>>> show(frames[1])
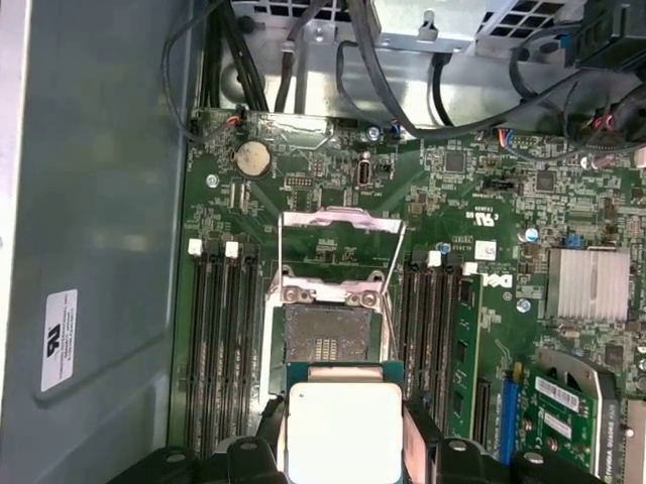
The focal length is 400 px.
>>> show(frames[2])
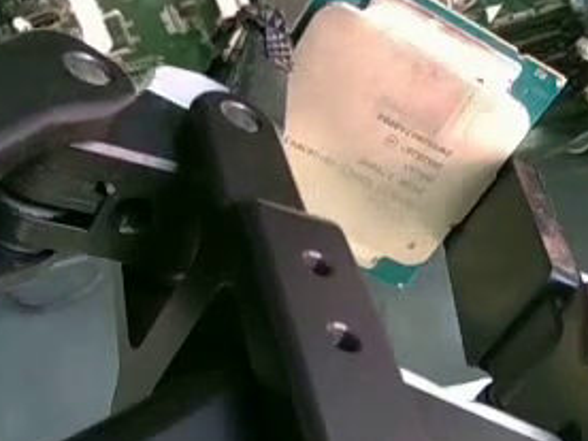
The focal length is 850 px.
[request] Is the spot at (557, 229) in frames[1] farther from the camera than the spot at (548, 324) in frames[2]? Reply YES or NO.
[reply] YES
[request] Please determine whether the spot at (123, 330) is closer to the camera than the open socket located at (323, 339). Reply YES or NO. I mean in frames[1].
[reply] YES
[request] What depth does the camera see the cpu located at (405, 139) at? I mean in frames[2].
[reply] 15.0 centimetres
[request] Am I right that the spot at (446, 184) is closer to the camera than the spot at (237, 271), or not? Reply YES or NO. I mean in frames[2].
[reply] NO
